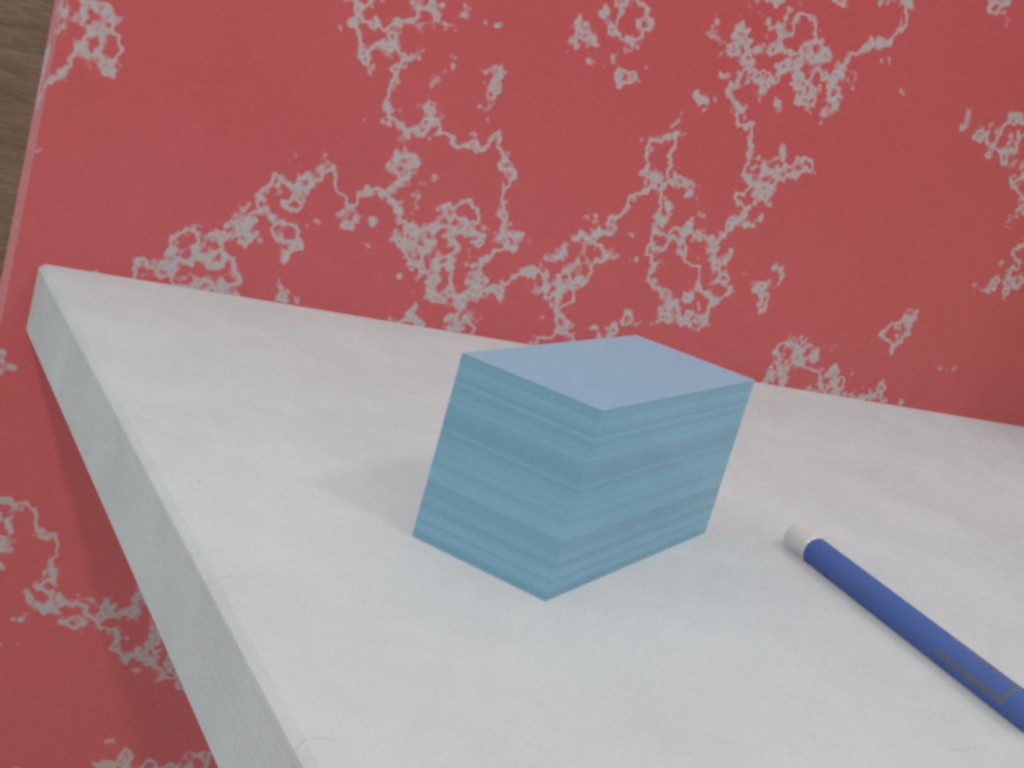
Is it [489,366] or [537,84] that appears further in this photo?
[537,84]

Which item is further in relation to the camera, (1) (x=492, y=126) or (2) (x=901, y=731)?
(1) (x=492, y=126)

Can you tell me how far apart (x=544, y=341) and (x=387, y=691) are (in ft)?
1.290

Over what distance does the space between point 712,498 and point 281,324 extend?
0.209 meters

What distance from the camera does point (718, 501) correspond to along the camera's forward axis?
1.661 ft

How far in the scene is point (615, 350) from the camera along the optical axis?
0.438 metres

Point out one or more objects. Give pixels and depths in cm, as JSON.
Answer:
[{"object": "block", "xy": [578, 459], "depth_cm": 36.2}]

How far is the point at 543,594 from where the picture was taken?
0.370 metres

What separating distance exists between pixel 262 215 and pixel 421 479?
0.675 feet

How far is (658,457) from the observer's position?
0.404 meters

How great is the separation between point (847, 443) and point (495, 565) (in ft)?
1.067

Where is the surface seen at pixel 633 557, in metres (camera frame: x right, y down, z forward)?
(0.035, 0.051, 0.415)

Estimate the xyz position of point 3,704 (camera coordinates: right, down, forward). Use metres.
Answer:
(-0.223, 0.140, 0.625)

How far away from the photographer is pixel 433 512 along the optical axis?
38.5 centimetres

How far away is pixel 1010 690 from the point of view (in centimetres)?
37.7

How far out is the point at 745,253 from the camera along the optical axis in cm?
71.3

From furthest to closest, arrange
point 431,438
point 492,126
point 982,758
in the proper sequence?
point 492,126 → point 431,438 → point 982,758

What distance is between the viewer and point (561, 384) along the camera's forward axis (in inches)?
14.69
